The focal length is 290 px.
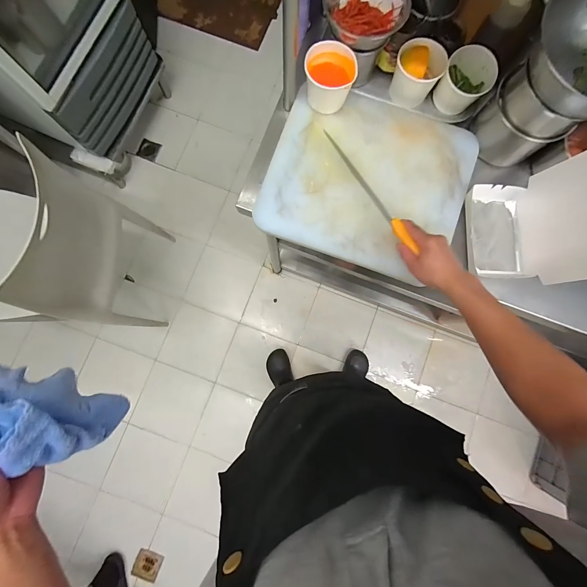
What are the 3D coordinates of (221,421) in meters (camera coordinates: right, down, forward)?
(-0.323, 0.578, 1.330)

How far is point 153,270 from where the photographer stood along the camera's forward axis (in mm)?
1420

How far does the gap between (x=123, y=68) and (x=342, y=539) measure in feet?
5.259

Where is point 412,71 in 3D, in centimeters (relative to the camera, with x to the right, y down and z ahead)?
(23.3, -43.5, 57.6)

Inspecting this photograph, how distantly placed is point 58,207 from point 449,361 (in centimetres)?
159.5

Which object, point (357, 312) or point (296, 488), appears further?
point (357, 312)

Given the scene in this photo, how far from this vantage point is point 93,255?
96.8 cm

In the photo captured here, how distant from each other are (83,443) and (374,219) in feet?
1.892

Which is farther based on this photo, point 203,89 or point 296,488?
point 203,89

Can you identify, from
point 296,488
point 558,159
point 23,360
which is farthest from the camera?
point 23,360

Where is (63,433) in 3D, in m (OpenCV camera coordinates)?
(-0.259, 0.158, 0.332)

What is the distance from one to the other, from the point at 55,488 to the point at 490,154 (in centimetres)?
184.1

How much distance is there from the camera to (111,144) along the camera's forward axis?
1.295 metres

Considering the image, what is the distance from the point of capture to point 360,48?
54.9cm

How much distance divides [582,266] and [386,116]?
1.482 feet

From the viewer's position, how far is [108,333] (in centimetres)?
129.3

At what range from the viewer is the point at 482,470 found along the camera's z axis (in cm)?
131.4

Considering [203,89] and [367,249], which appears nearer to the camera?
[367,249]

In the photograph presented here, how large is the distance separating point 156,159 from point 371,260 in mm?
1358

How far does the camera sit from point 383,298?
134.4 cm

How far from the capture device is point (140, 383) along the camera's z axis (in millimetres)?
1337

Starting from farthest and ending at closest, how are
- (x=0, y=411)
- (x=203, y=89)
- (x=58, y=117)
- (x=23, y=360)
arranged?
(x=203, y=89) > (x=23, y=360) > (x=58, y=117) > (x=0, y=411)

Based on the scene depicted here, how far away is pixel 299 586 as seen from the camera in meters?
0.186
